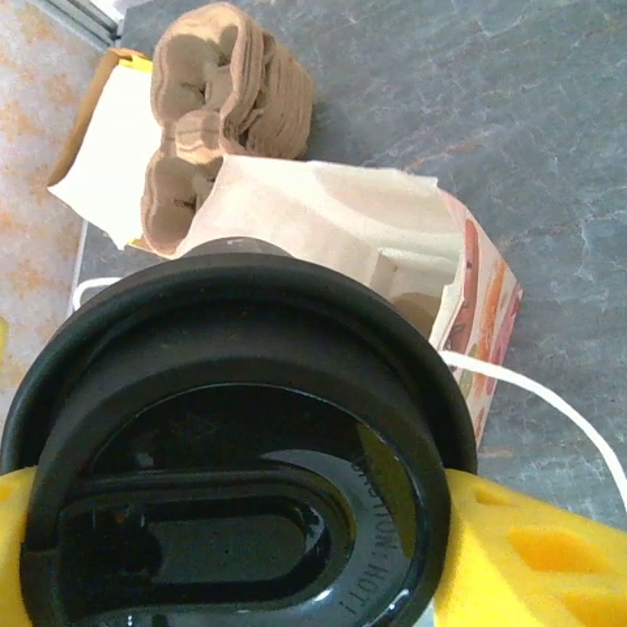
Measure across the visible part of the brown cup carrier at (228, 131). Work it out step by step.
True size ≈ 13.9 cm
Opposite edges: (162, 126), (307, 138)
Size in pixels = √((307 - 162)² + (138 - 126)²) = 145 px
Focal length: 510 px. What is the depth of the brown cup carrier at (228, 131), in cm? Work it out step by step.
Distance = focal length · true size / size in pixels = 510 · 13.9 / 145 = 48.9 cm
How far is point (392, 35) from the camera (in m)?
0.51
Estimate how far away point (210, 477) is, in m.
0.08
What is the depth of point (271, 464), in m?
0.08
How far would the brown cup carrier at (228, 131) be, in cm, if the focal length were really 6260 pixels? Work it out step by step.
Distance = focal length · true size / size in pixels = 6260 · 13.9 / 145 = 600.1 cm
